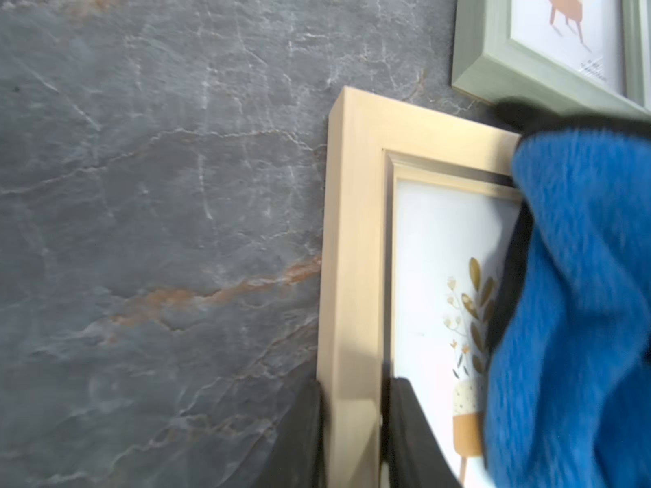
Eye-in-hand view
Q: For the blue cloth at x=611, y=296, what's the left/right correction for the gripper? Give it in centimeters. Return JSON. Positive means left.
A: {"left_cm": -8.4}
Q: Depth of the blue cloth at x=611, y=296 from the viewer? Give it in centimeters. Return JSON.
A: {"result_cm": 8.6}
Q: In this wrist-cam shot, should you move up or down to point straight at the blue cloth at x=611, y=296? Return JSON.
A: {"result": "up"}
